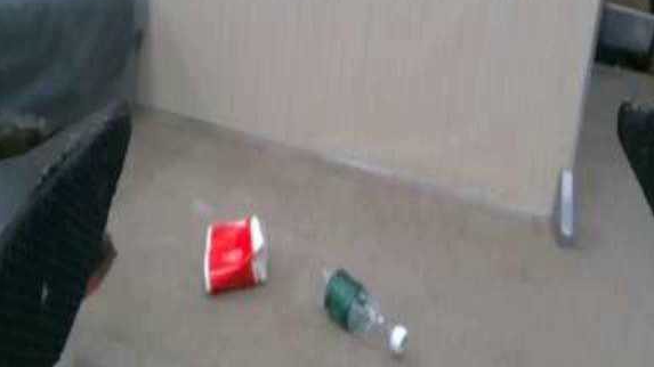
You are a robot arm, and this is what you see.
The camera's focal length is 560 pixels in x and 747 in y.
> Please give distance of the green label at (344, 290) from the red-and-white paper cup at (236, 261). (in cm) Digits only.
18.6
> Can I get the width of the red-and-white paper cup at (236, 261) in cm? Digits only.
10.4
